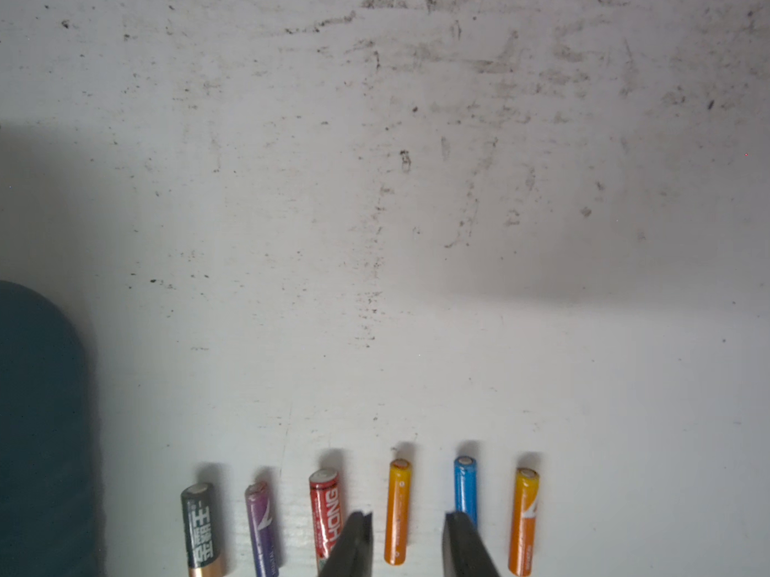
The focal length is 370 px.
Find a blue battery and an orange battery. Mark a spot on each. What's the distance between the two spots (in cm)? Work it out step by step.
Blue battery: pixel (466, 492), depth ≈ 16.2 cm
Orange battery: pixel (525, 503), depth ≈ 16.1 cm
Gap in the image plane ≈ 2.6 cm
Depth gap = 16.2 - 16.1 = 0.1 cm
Straight-line distance = sqrt(gap in the image plane^2 + depth gap^2) = sqrt(2.6^2 + 0.1^2) = 2.6 cm
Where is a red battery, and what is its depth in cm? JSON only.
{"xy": [326, 506], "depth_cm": 16.3}
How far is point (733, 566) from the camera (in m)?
0.16
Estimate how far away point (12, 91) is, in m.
0.17
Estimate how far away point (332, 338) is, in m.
0.17
